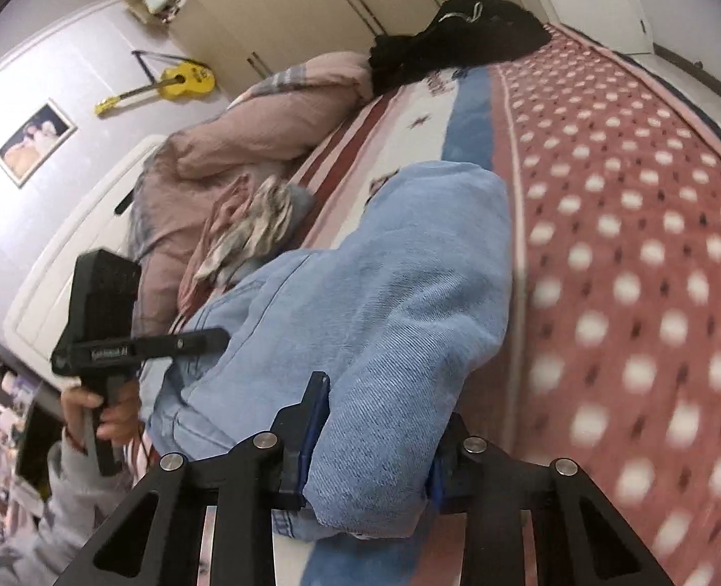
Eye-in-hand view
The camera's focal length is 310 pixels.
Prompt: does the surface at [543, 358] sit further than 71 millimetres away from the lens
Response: yes

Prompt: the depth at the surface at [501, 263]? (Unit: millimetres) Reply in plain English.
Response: In this image, the depth of the surface at [501, 263] is roughly 128 millimetres.

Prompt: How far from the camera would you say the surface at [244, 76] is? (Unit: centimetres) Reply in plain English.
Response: From where the picture was taken, the surface at [244, 76] is about 180.1 centimetres away.

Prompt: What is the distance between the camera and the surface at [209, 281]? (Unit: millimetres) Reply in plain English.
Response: Seen from the camera, the surface at [209, 281] lies at a depth of 632 millimetres.

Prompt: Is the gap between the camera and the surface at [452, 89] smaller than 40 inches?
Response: yes

